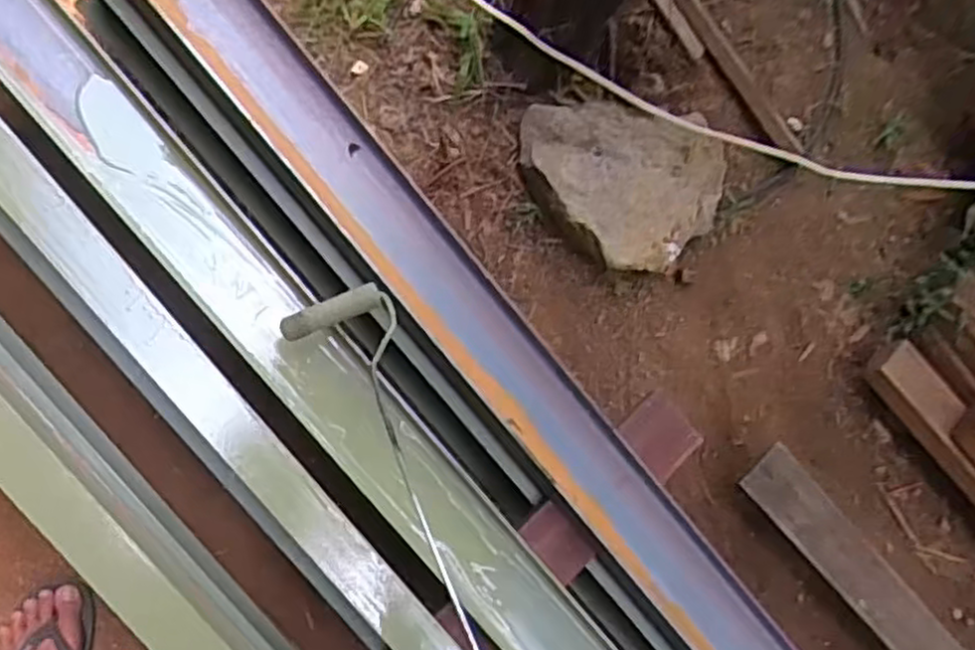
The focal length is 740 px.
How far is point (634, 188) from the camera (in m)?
1.042
